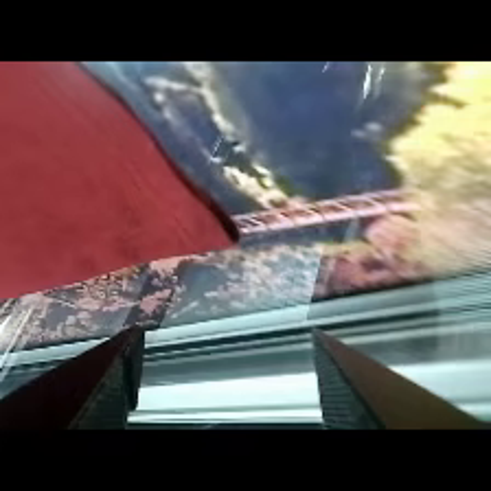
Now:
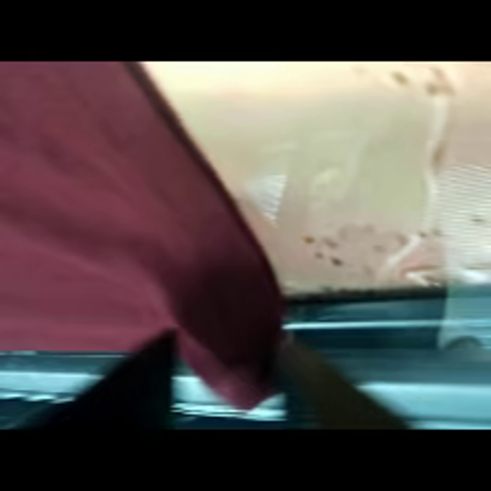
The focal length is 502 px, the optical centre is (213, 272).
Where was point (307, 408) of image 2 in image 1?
on the gripper
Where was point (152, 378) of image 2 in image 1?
on the gripper
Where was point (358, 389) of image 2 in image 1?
on the gripper
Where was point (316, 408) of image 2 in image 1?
on the gripper
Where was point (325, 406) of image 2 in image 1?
on the gripper
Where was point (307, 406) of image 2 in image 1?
on the gripper
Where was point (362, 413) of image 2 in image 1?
on the gripper
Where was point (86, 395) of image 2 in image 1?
on the gripper
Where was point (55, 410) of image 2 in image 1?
on the gripper
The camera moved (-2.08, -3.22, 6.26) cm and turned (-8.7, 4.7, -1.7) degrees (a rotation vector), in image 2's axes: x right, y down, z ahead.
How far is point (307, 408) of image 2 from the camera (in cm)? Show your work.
Same point in image 1: it moves with the camera, so can't triangulate
Depth ≈ 11.2 cm
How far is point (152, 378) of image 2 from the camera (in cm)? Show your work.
Same point in image 1: it moves with the camera, so can't triangulate
Depth ≈ 12.2 cm
